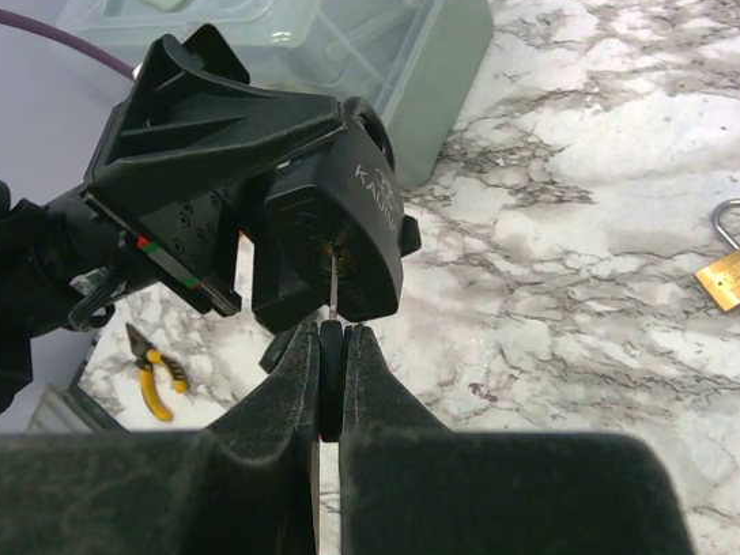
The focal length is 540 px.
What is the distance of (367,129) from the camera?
191 millimetres

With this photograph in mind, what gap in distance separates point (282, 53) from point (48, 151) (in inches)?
18.18

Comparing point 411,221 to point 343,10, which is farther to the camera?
point 343,10

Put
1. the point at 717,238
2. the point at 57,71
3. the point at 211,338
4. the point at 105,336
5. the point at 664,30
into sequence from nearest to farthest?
the point at 717,238
the point at 664,30
the point at 211,338
the point at 57,71
the point at 105,336

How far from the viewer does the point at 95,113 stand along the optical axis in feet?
2.26

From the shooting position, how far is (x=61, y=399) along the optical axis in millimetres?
715

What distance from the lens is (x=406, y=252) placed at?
203mm

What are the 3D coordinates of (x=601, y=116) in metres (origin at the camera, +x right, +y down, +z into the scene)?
(0.188, -0.131, 0.431)

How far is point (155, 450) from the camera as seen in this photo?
1.29 inches

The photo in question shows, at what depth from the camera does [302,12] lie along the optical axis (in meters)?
0.35

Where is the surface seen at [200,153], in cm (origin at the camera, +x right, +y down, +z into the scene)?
(-5.4, -4.0, 16.8)

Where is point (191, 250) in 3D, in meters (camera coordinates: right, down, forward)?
(-0.070, -0.010, 0.207)

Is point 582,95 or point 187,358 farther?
point 187,358

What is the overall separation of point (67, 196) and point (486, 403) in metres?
0.31

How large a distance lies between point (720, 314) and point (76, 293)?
37.6 centimetres

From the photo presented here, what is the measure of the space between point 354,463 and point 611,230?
0.41 meters

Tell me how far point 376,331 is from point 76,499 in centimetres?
45.2

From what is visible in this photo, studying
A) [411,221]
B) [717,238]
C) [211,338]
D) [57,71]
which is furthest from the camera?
[57,71]

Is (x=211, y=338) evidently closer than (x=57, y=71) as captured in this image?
Yes

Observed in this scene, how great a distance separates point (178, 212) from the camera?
206 millimetres

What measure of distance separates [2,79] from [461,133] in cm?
53.1

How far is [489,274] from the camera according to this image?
44.0 cm

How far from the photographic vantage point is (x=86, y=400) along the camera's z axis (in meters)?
0.69
